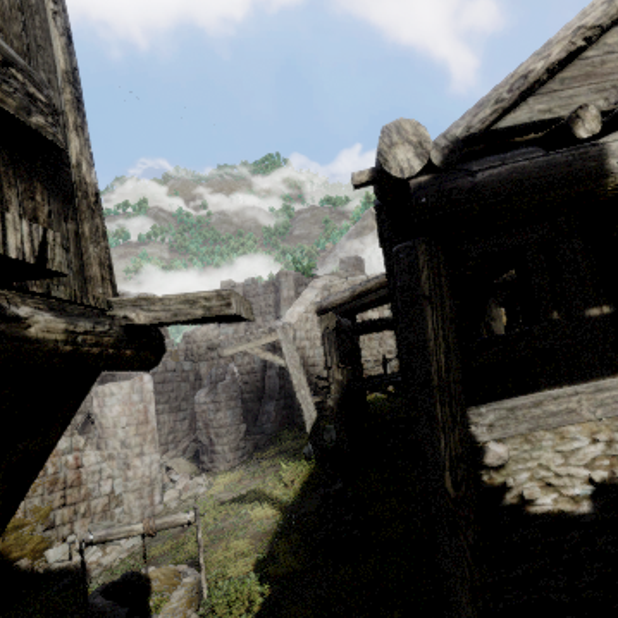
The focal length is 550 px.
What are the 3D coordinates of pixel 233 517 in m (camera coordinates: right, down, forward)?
(-2.06, 5.92, 15.64)

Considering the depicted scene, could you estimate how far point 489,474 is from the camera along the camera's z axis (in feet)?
19.1

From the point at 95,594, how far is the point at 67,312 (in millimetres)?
10093

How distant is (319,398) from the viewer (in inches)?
644

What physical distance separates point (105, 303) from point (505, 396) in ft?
14.9

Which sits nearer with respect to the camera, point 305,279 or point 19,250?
point 19,250

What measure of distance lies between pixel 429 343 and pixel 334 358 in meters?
11.9

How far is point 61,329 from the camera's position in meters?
2.35

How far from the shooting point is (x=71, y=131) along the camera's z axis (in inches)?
120

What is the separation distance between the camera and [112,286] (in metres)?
3.05

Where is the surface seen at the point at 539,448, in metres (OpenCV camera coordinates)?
(2.57, 1.56, 5.75)

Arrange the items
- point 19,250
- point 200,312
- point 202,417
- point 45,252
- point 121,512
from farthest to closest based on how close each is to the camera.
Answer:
point 202,417 → point 121,512 → point 200,312 → point 45,252 → point 19,250

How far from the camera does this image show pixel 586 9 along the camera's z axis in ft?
20.2

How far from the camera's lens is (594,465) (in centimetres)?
559

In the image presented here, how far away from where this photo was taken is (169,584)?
454 inches

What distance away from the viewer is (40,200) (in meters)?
2.65

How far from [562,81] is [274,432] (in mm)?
21197

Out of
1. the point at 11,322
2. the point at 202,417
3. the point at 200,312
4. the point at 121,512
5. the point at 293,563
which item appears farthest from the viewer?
the point at 202,417

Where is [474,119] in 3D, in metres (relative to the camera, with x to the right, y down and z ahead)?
(1.95, -2.20, 6.37)

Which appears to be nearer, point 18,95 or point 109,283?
point 18,95

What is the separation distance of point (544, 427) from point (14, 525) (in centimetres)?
1398

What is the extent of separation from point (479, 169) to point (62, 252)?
318cm

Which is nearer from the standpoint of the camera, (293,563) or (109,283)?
(109,283)
